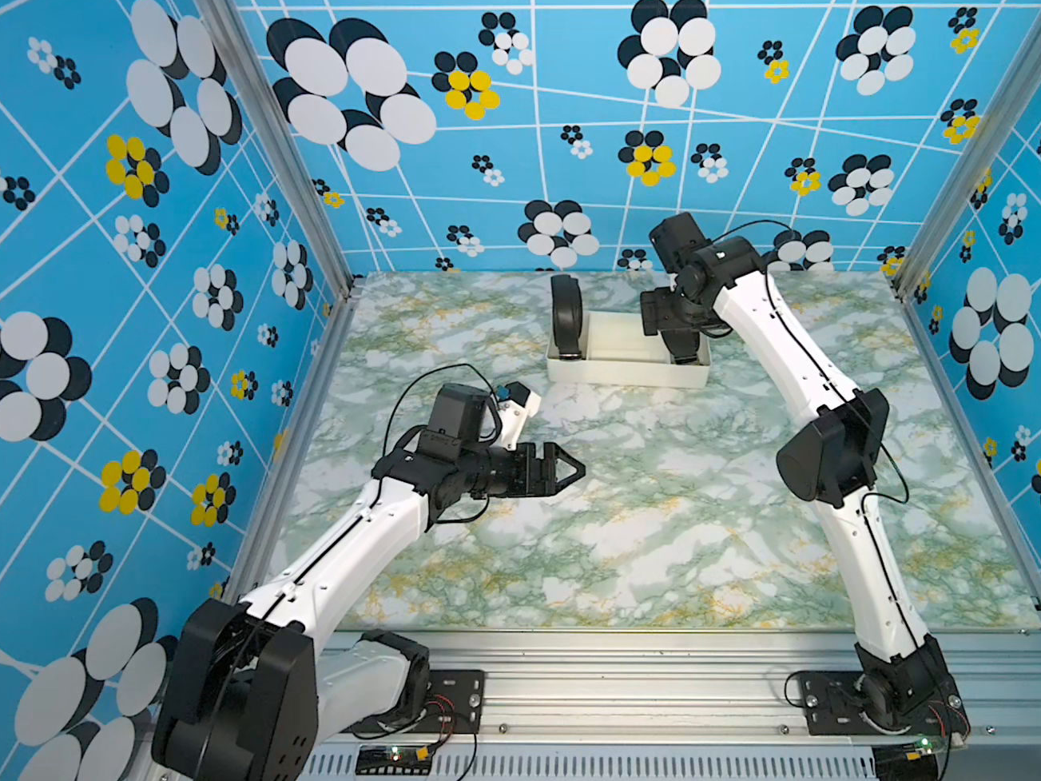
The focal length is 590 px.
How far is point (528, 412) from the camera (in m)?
0.777
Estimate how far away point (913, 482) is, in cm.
94.5
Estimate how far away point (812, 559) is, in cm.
87.1
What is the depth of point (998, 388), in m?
1.002
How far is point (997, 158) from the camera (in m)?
0.995
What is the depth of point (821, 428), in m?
0.585
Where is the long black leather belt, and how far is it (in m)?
(568, 300), 0.970 m
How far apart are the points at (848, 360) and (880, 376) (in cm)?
6.1
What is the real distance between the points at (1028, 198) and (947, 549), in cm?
56.0
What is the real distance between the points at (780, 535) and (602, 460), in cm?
29.6
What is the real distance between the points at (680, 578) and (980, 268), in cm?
75.5
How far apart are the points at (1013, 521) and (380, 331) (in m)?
1.156
